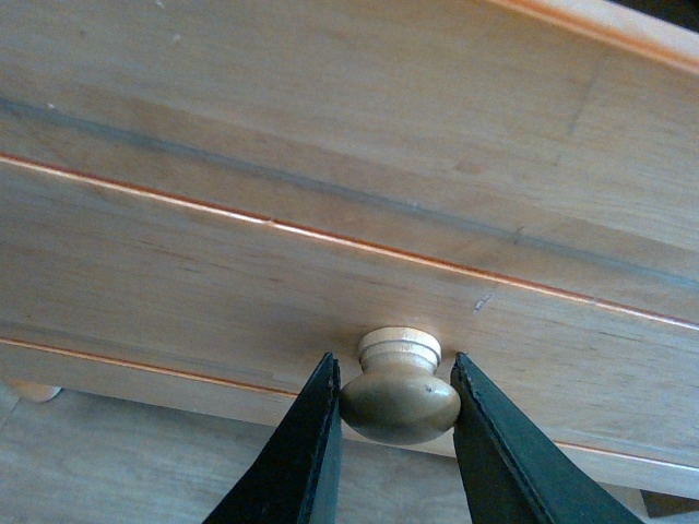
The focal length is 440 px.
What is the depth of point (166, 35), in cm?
4.9
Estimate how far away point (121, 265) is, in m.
0.079
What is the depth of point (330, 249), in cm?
7.3
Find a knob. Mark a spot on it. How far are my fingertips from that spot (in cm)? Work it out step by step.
Where the fingertips would meet: pixel (384, 364), depth ≈ 10.0 cm
Knob: pixel (397, 403), depth ≈ 8.1 cm
Ahead = object depth - fingertip depth = 8.1 - 10.0 = -1.9 cm
Right of the fingertips ≈ 0.1 cm
Down from the fingertips ≈ 0.3 cm
Straight-line distance = √(ahead² + right² + down²) = √((-1.9)² + 0.1² + 0.3²) = 1.9 cm
